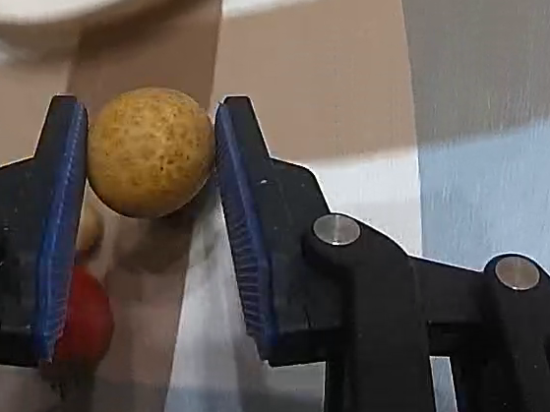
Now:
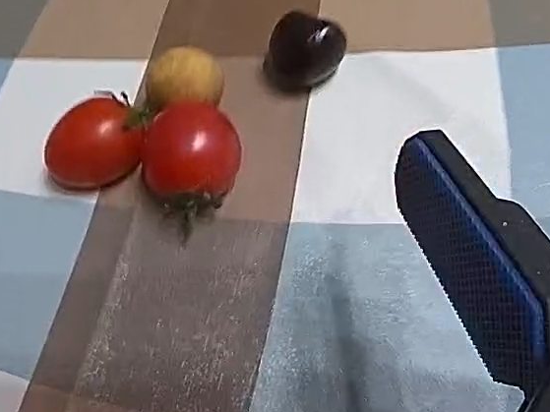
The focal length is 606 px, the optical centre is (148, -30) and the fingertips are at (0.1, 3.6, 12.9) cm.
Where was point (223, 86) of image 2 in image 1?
[102, 230]
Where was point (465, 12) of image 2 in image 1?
[385, 98]
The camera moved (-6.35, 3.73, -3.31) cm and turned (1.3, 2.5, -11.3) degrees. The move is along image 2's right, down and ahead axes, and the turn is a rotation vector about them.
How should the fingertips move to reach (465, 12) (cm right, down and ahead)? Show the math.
Same point in image 1: (385, 98)
Lens distortion: too large to triangulate
Depth ≈ 19.7 cm
Right of the camera ≈ 11.5 cm
Down from the camera ≈ 1.5 cm
From the fingertips = (right, down, depth) - fingertips = (11.5, 1.5, 19.7) - (0.1, 3.6, 12.9) = (11.4, -2.1, 6.8) cm
Would closing now pinch that exact spot? no
